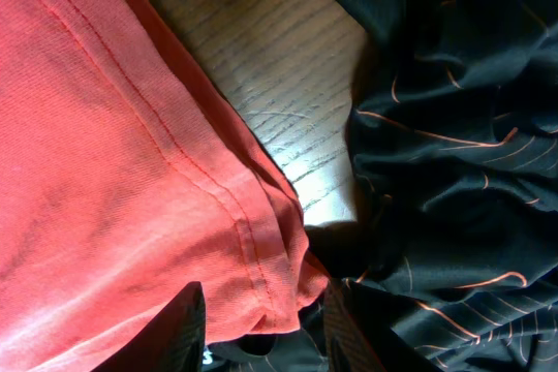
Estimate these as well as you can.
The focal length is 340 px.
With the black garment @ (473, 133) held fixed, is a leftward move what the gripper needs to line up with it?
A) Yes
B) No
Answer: B
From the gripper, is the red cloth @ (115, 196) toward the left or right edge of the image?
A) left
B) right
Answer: A
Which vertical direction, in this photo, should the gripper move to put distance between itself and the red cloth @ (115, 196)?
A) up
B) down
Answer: B
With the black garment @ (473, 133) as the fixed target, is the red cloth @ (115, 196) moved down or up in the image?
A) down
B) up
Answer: B
